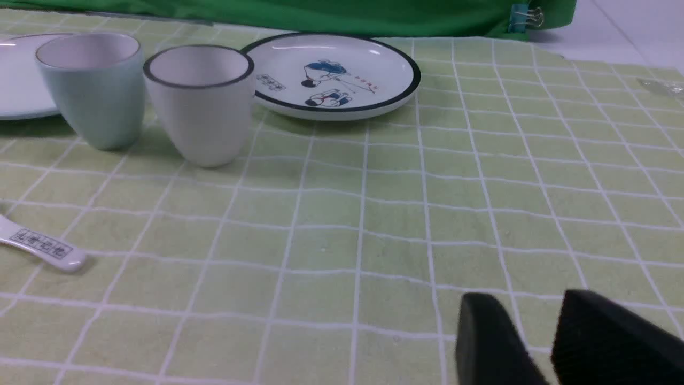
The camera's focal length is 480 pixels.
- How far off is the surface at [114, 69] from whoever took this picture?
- ~36 cm.
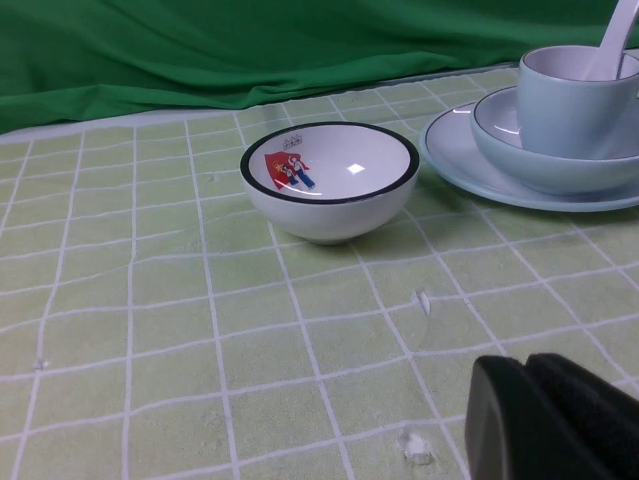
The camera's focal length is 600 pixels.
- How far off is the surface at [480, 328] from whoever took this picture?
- ~33 cm.
